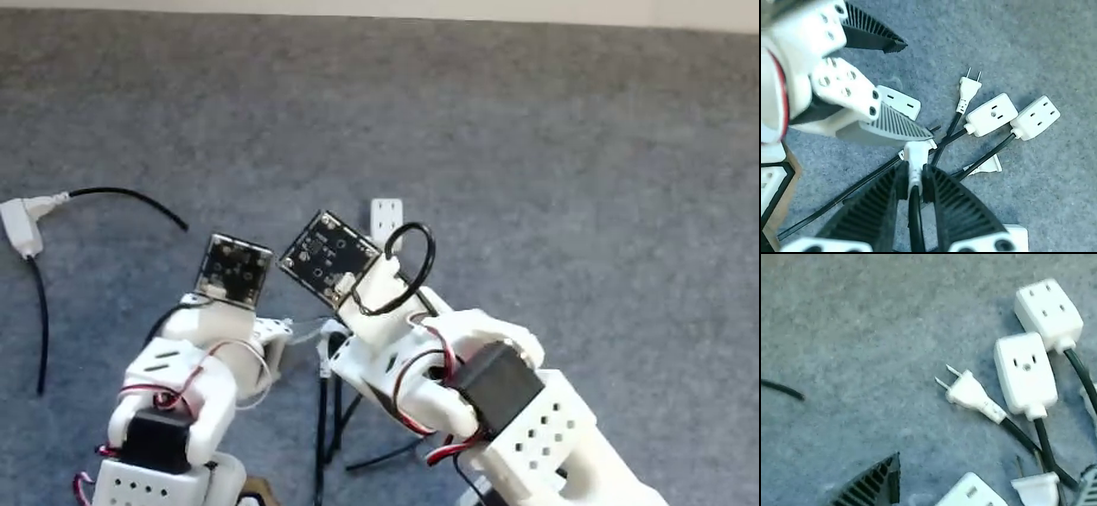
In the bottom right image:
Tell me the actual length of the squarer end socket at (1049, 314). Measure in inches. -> 2.1 inches
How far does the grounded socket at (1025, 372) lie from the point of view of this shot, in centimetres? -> 19.4 centimetres
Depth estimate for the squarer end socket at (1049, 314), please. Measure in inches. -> 8.1 inches
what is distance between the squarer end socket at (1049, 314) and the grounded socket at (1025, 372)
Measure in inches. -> 1.8 inches
